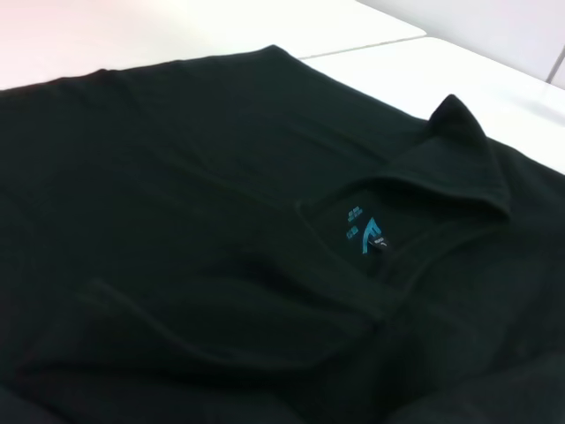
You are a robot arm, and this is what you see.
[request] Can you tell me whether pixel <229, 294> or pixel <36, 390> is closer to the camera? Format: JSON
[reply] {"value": "pixel <36, 390>"}
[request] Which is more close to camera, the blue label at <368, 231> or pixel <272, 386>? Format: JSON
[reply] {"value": "pixel <272, 386>"}
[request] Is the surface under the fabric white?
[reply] Yes, the surface under the fabric is white.
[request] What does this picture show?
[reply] A dark garment, probably a shirt, lies spread out with some folds on a white surface, with a small blue print visible near its neckline.
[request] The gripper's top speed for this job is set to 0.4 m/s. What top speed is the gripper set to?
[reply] The gripper's top speed is set to 0.4 m/s.
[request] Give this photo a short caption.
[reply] Dark garment on a white surface
